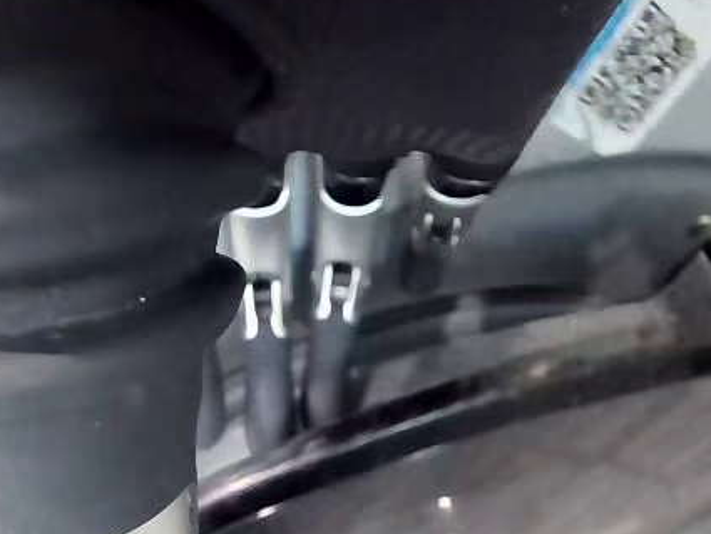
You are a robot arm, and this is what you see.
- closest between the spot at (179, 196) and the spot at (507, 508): The spot at (179, 196).
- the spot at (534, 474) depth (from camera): 10.1 cm.
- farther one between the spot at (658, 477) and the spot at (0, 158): The spot at (658, 477).
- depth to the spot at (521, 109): 7.9 cm.
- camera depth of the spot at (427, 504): 10.6 cm.
